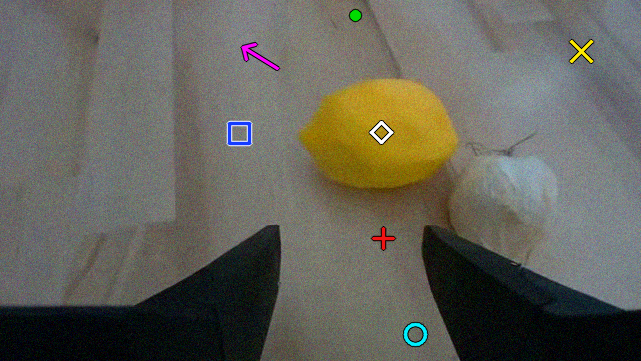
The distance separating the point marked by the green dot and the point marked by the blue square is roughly 12.5 cm.
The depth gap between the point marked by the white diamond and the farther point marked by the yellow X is 9.2 cm.
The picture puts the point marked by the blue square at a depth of 18.1 cm.
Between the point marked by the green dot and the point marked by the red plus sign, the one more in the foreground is the point marked by the red plus sign.
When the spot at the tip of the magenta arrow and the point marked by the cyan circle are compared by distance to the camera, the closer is the point marked by the cyan circle.
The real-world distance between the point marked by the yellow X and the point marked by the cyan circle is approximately 22.7 cm.
